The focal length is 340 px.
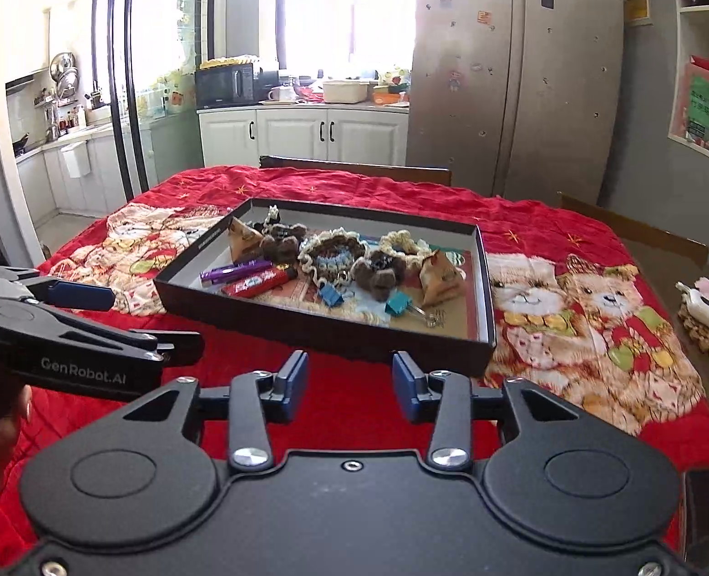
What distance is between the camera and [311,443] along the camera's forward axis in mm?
216

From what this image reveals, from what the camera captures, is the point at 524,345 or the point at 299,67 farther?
the point at 299,67

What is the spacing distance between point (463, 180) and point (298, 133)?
3.229ft

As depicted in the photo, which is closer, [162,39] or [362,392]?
[362,392]

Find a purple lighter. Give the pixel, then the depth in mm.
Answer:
(235, 273), 352 mm

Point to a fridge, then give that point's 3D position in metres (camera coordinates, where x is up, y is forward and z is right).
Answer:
(512, 94), at (0.767, 1.085, 0.635)

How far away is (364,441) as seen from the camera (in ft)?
0.721

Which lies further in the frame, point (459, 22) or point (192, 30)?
point (192, 30)

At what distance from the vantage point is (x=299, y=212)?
1.498 ft

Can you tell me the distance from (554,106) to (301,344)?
1.387 m

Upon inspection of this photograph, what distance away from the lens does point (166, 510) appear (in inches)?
1.50

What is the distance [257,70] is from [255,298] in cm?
191.3

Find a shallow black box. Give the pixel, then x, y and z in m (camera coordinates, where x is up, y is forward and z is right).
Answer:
[317,328], at (-0.033, 0.272, -0.030)

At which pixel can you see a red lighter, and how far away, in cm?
[257, 282], 33.3 cm

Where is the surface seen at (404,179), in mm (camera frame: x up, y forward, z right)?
(238, 716, 111)

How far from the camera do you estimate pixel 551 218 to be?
52.7cm

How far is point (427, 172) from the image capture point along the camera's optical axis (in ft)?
2.239

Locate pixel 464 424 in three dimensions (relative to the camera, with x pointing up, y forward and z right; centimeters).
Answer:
(-3.0, 6.8, 2.4)

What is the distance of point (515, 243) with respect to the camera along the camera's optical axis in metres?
0.450

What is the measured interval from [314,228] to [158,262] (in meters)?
0.219

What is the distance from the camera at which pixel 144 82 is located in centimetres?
145.4
